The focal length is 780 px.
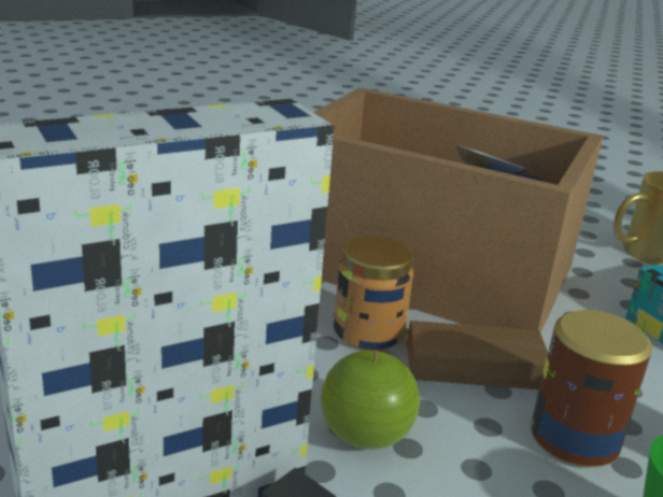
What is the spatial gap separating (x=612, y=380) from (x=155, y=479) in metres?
0.347

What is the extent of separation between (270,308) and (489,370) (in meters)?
0.304

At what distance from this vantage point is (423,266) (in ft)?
2.708

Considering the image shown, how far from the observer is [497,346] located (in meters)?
0.745

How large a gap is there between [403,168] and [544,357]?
0.745 ft

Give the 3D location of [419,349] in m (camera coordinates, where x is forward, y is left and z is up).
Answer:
(0.731, -0.081, -0.093)

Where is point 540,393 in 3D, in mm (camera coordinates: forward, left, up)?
(661, -173, -120)

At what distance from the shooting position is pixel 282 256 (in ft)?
1.596

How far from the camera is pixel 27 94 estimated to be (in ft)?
4.666

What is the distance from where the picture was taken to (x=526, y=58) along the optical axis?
6.474ft

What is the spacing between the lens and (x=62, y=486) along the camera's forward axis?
1.581ft

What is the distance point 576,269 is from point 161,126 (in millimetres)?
666

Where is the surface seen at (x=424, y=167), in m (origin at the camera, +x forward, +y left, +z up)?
(0.781, -0.092, 0.081)

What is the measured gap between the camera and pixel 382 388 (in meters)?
0.611

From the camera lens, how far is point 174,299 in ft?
1.514

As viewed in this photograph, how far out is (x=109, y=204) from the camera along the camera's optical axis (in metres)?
0.414
